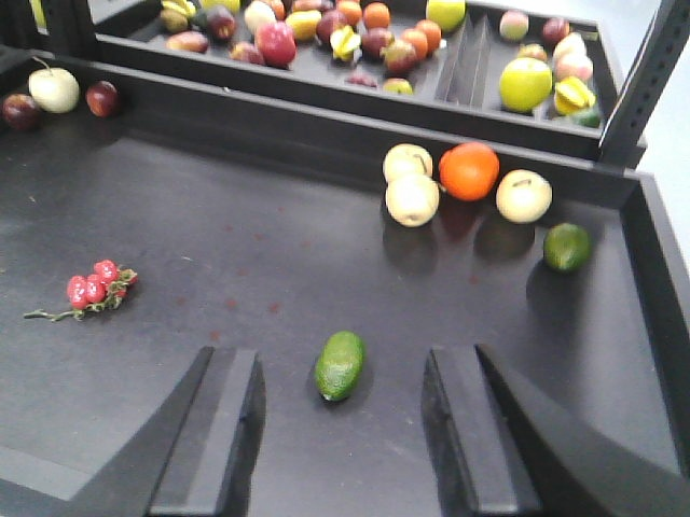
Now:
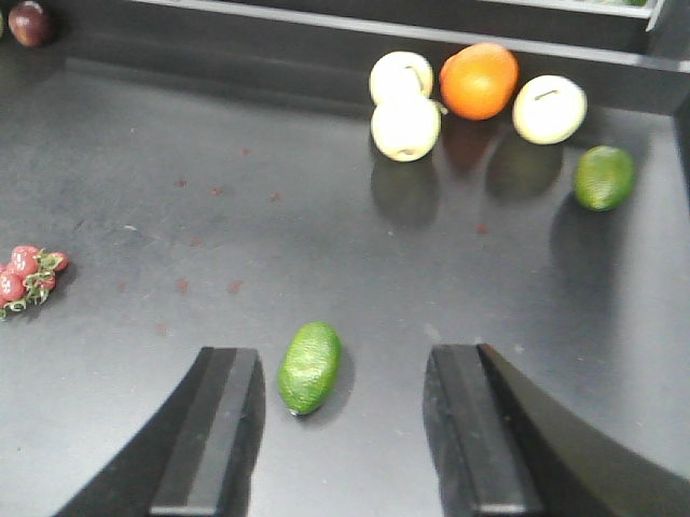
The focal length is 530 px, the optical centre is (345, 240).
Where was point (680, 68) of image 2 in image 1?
[624, 174]
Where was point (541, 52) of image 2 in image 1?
[516, 154]
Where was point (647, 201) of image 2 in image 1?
[601, 270]
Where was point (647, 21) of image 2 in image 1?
[598, 139]
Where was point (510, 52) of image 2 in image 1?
[493, 151]
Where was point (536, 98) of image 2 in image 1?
[514, 185]
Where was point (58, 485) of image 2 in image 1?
hidden
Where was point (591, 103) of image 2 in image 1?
[555, 195]
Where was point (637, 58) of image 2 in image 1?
[590, 164]
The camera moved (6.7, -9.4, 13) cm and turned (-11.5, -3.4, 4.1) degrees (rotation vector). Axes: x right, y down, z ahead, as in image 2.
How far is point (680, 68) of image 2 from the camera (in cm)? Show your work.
Same point in image 1: (624, 174)
Lens distortion: small
Without the rotation = (624, 174) rotated by (11.5, 3.4, -4.1) degrees = (672, 34)
Parallax in y = 34 − 68 = -34 px
Pixels from centre = 34 − 240 = -206 px
Depth = (focal length × move down − pixels from centre × move ahead) ÷ parallax = (530 × (-9.4) − (-206) × 13) ÷ (-34) = (-4982 − (-2678)) ÷ (-34) = -2304 ÷ (-34) = 67.8 cm
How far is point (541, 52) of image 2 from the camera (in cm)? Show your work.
Same point in image 1: (516, 154)
Lens distortion: small
Without the rotation = (516, 154) rotated by (11.5, 3.4, -4.1) degrees = (552, 22)
Parallax in y = 22 − 52 = -30 px
Pixels from centre = 22 − 240 = -218 px
Depth = (focal length × move down − pixels from centre × move ahead) ÷ parallax = (530 × (-9.4) − (-218) × 13) ÷ (-30) = (-4982 − (-2834)) ÷ (-30) = -2148 ÷ (-30) = 71.6 cm
